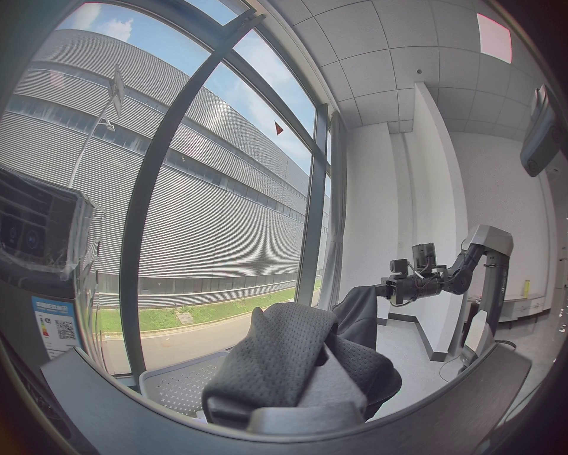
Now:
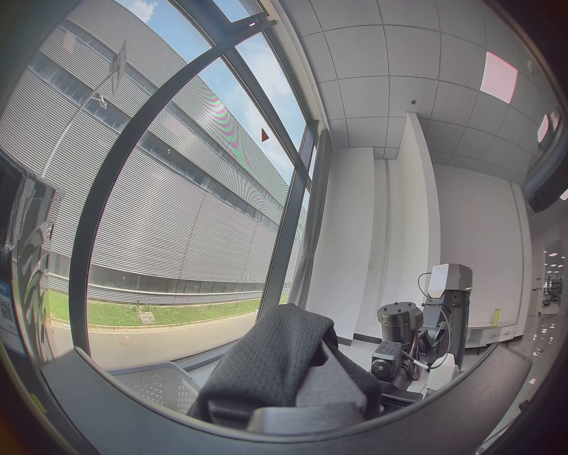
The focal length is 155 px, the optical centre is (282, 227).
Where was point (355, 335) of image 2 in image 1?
[390, 314]
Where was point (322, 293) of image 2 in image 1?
[355, 275]
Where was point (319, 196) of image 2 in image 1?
[340, 180]
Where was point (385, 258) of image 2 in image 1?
[413, 235]
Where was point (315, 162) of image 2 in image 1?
[331, 146]
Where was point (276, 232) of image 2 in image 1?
[301, 222]
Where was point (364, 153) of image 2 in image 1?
[378, 130]
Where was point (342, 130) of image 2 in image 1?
[352, 110]
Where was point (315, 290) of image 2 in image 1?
[347, 273]
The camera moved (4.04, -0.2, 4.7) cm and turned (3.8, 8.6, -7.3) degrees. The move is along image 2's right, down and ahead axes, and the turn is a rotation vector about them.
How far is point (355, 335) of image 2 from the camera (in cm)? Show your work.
Match in image 1: (390, 314)
Lens distortion: too large to triangulate
Depth: about 153.5 cm
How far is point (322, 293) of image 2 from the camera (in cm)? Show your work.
Match in image 1: (355, 275)
Lens distortion: too large to triangulate
Depth: about 165.7 cm
